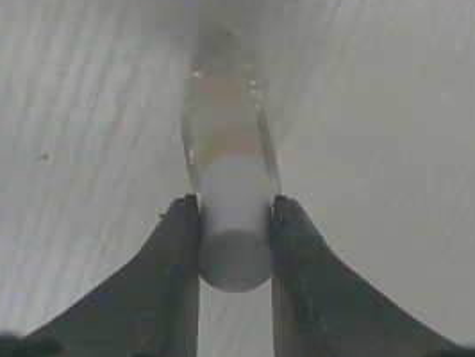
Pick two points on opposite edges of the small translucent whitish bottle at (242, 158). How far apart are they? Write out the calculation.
Actual size ~ 2.0 cm
Edges: (188, 165), (273, 155)
Size in pixels = sqrt((273 - 188)**2 + (165 - 155)**2) = 86 px
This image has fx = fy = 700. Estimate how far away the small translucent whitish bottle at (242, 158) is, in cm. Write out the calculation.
Depth = focal length * actual size / size in pixels = 700 * 2.0 / 86 = 16.3 cm
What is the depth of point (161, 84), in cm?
19.2
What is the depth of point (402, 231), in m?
0.219
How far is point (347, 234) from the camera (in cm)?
21.8
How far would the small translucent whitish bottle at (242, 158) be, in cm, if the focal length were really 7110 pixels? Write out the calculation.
Depth = focal length * actual size / size in pixels = 7110 * 2.0 / 86 = 165.3 cm
